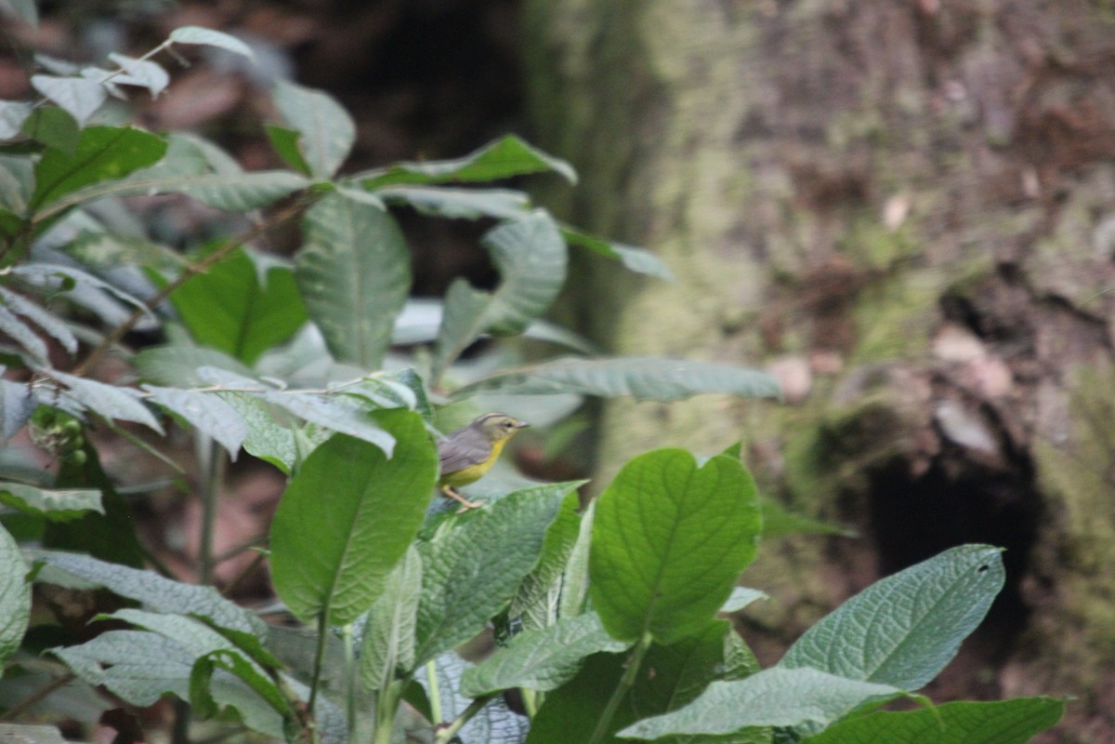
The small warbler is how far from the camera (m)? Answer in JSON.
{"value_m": 1.177}
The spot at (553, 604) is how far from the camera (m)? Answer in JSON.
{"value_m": 0.887}
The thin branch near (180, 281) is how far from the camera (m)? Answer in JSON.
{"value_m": 1.042}
